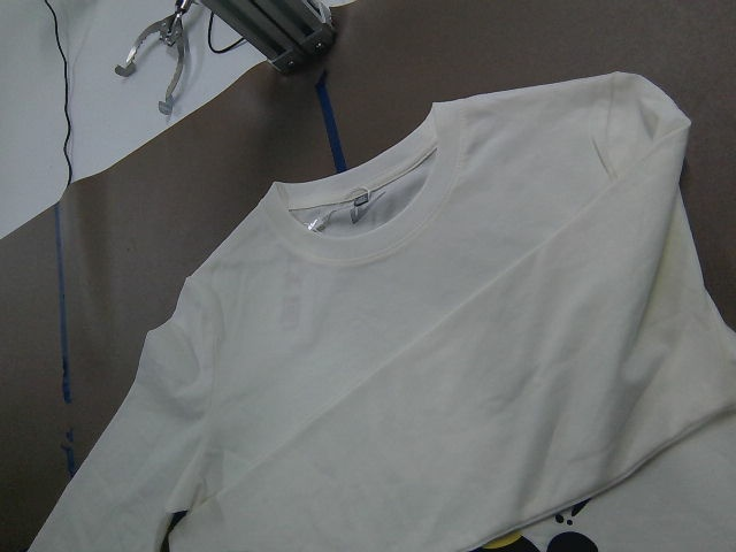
shallower of the spot at pixel (682, 32) and the spot at pixel (43, 276)	The spot at pixel (682, 32).
distance camera to the spot at pixel (35, 225)	0.688 m.
the spot at pixel (501, 347) depth from viewpoint	0.370 m.
farther item, the spot at pixel (20, 345) vs the spot at pixel (512, 165)	The spot at pixel (20, 345).
